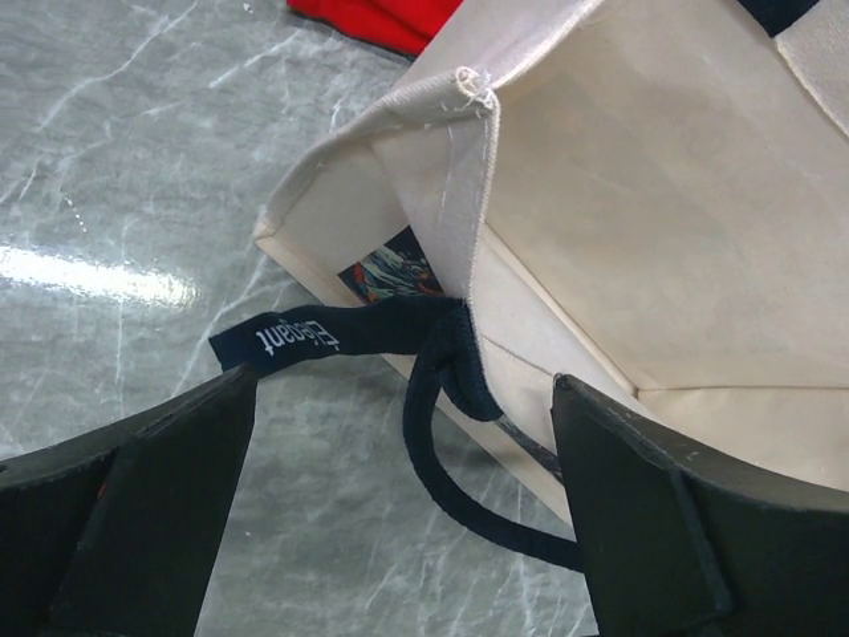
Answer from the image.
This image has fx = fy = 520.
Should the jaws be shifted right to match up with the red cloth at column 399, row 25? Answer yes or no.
no
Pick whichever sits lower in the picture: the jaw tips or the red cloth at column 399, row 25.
the jaw tips
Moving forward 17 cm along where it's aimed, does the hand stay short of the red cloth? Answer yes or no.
yes
